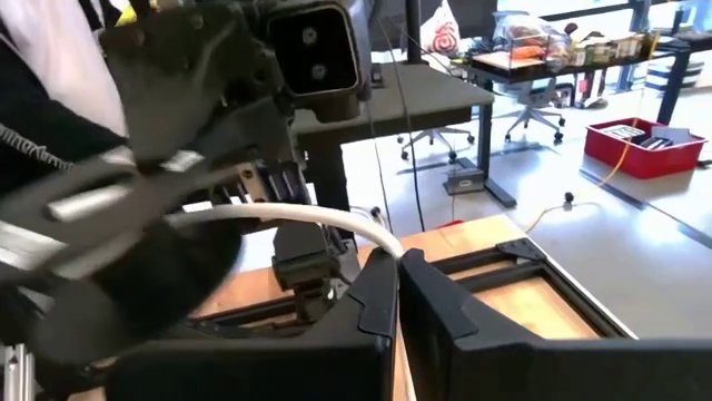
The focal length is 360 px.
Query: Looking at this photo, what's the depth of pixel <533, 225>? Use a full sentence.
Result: The image puts pixel <533, 225> at a depth of 2.00 meters.
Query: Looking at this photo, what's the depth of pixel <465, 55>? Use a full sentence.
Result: The image puts pixel <465, 55> at a depth of 2.22 meters.
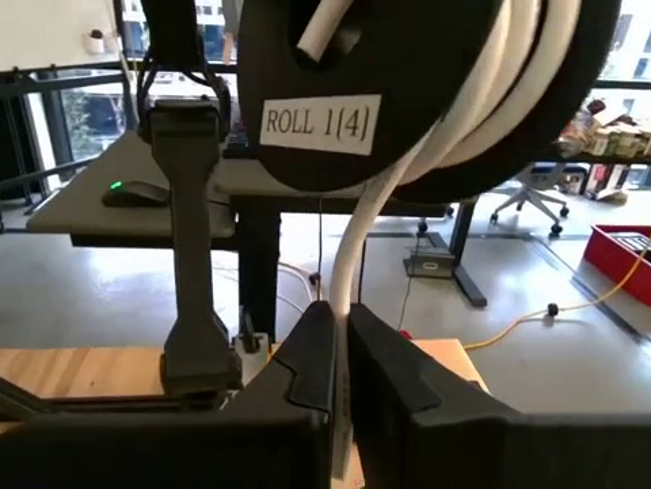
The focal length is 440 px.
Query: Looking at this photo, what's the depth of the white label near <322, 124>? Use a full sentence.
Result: The image puts the white label near <322, 124> at a depth of 0.08 meters.
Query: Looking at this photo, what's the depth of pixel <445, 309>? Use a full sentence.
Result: The image puts pixel <445, 309> at a depth of 2.19 meters.
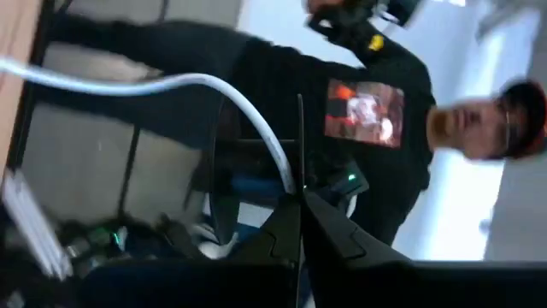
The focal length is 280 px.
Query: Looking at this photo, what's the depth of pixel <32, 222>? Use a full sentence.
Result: The image puts pixel <32, 222> at a depth of 0.35 meters.
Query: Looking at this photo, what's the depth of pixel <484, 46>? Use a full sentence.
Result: The image puts pixel <484, 46> at a depth of 2.65 meters.
